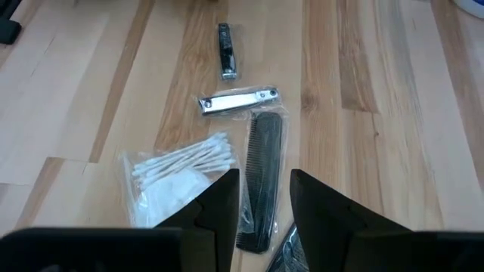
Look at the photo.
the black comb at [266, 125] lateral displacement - Right 1.3 cm.
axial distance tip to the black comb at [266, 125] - 13.2 cm.
